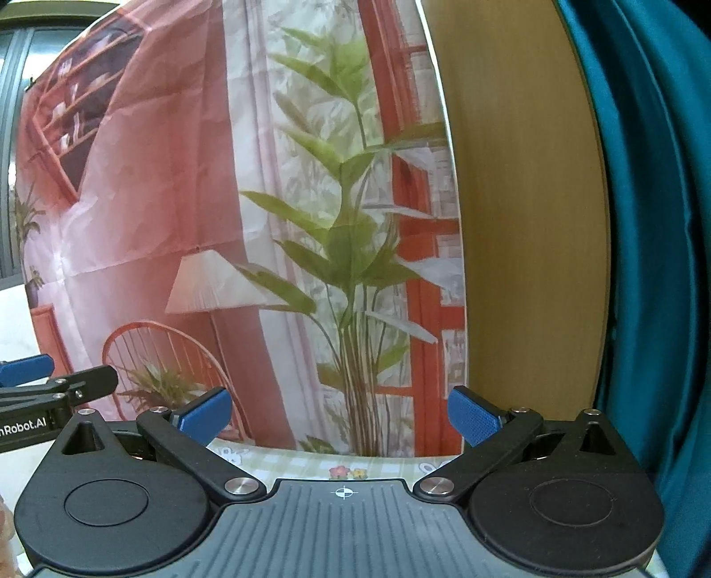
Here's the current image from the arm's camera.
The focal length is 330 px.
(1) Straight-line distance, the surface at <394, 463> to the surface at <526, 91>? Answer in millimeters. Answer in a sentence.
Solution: The estimated distance from the surface at <526, 91> to the surface at <394, 463> is 790 mm.
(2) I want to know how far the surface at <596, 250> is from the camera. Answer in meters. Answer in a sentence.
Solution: The camera is separated from the surface at <596, 250> by 0.486 m.
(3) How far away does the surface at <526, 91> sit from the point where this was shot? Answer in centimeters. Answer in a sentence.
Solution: From the lens, the surface at <526, 91> is about 44.6 cm away.
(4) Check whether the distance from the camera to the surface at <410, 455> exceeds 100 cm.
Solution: No
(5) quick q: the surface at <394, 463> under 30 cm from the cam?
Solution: No
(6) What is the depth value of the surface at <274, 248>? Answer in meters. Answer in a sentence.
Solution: The distance between the lens and the surface at <274, 248> is 0.599 m.
